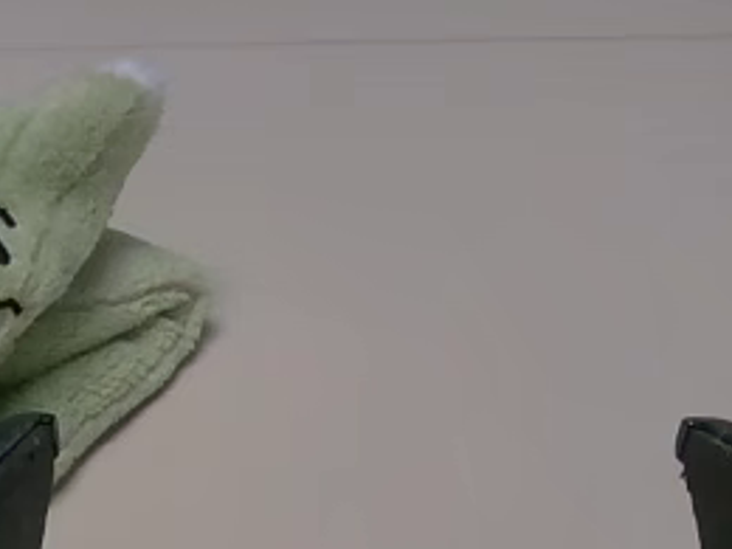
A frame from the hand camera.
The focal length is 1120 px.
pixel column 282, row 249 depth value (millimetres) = 289
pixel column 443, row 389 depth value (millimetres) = 241
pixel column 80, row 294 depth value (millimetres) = 220
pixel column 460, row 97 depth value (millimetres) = 377
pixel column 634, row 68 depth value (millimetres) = 399
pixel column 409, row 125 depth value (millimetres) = 357
